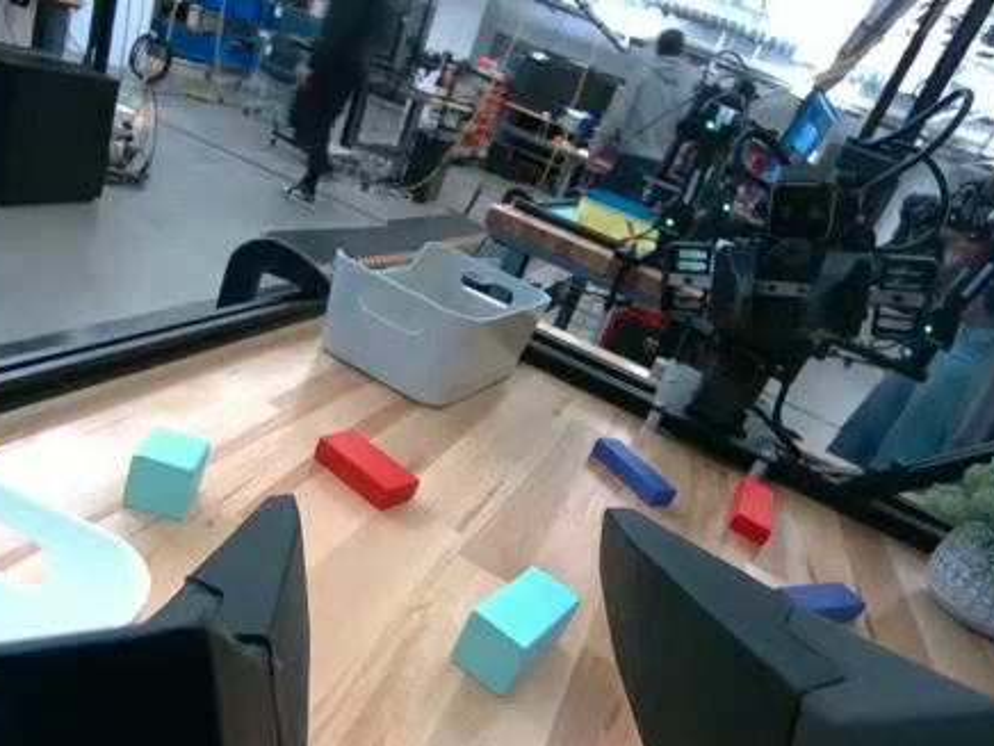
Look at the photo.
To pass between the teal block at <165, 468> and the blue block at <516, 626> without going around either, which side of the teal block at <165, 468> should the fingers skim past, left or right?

right

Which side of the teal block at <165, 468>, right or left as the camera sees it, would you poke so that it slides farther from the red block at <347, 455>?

right

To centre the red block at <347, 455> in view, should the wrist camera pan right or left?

left

